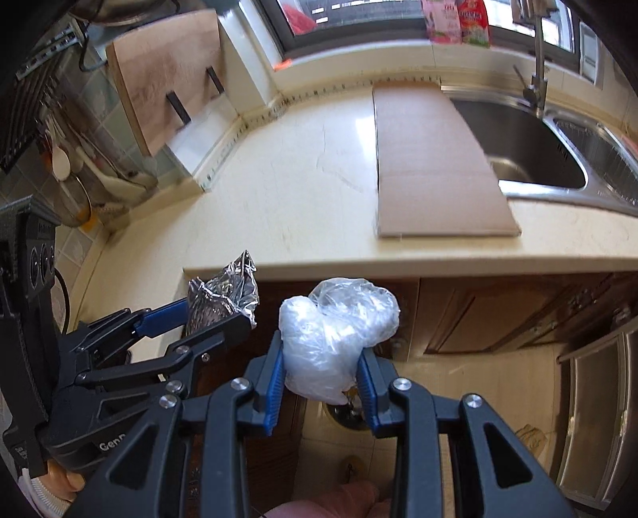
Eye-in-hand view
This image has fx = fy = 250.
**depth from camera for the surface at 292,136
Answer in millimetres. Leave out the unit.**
435

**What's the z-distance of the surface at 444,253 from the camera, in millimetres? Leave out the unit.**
222

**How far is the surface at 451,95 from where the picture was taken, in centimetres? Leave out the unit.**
39.4

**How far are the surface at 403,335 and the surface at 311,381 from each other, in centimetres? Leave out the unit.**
41.5

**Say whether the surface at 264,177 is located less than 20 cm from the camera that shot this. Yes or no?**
no

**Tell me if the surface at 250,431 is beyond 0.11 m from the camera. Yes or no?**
no

